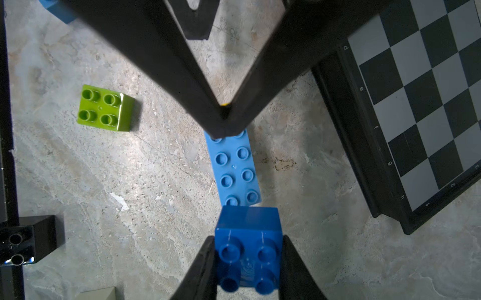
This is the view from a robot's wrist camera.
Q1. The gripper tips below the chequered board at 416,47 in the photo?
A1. Yes.

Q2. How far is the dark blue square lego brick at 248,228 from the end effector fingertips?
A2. 2.5 cm.

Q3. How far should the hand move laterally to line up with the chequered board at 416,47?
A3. Right 17.3 cm.

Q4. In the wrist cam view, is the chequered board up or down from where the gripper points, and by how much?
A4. Up 9.7 cm.

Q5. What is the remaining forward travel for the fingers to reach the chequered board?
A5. 13.5 cm.

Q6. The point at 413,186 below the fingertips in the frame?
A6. No.

